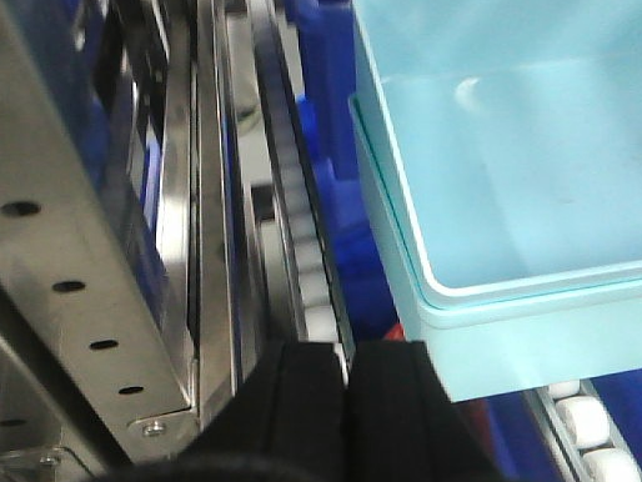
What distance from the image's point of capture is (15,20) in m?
0.146

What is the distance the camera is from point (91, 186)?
20.0 centimetres

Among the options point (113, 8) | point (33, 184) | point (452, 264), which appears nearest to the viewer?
point (33, 184)

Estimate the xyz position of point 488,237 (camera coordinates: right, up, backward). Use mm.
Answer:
(114, 2, -416)

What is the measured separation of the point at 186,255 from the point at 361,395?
38.7 cm

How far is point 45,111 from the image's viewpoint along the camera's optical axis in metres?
0.167

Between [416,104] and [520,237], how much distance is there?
0.128m

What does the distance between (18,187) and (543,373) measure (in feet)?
0.981

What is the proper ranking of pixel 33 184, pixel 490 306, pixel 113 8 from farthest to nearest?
1. pixel 113 8
2. pixel 490 306
3. pixel 33 184

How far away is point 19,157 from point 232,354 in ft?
0.817

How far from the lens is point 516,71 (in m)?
0.472

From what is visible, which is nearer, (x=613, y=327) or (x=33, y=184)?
(x=33, y=184)

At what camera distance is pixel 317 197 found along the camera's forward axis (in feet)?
1.748

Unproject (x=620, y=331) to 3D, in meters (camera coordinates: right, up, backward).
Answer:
(0.167, -0.050, -0.346)

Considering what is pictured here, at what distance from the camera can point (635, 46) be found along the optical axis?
18.97 inches

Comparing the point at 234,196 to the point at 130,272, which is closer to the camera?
the point at 130,272

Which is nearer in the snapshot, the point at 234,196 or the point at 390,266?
the point at 390,266

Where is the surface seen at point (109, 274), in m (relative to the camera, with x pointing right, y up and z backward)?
(-0.080, -0.012, -0.236)

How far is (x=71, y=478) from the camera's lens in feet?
1.266

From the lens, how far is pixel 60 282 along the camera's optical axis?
231 millimetres

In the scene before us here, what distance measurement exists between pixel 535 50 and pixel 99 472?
42.2 cm

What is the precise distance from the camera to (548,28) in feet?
1.488

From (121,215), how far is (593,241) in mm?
311
